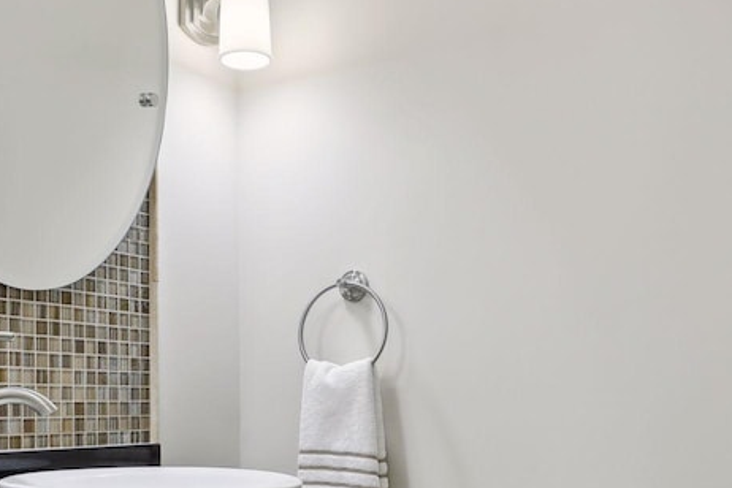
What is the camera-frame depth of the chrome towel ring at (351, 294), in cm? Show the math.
Edge pixels: (362, 272), (303, 362)
Actual span across the line of sight ≈ 21.4 cm
Span in the image = √((362 - 303)² + (362 - 272)²) = 108 px
Focal length ≈ 980 px
Depth = focal length × actual span / span in the image = 980 × 21.4 / 108 = 194.2 cm
